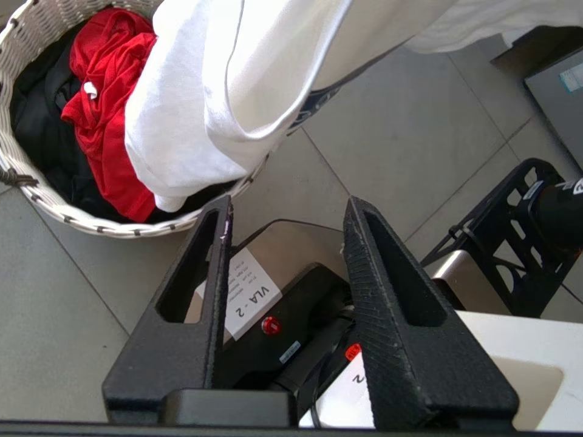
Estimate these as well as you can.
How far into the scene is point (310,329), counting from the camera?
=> 25.1 in
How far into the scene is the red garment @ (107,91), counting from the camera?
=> 18.5 in
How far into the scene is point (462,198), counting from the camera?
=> 45.6 in
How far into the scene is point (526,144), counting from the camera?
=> 52.2 in
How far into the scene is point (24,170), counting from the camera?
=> 17.7 in
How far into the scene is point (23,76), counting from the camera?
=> 19.3 in
